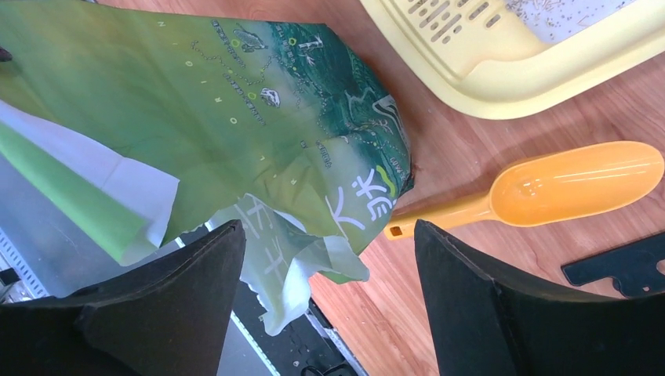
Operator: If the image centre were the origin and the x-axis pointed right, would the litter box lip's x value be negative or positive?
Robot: Positive.
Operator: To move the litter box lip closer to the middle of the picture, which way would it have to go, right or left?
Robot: Left.
